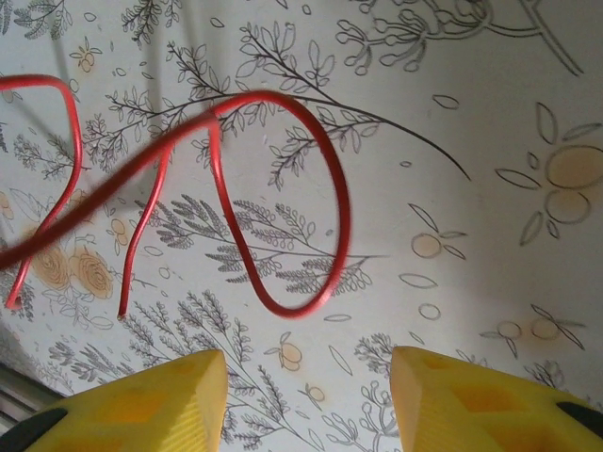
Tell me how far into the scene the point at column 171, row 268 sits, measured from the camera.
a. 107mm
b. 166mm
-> b
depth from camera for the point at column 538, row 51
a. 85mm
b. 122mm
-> a
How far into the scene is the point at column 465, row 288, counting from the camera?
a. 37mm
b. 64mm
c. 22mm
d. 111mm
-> d
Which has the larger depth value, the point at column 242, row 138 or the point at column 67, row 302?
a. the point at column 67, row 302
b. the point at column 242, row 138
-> a
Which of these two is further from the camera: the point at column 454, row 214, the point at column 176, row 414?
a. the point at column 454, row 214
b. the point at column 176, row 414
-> a
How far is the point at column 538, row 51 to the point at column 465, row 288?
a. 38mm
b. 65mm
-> b
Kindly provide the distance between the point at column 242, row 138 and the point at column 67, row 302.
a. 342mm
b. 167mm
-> b
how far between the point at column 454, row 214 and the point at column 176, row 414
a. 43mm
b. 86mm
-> b
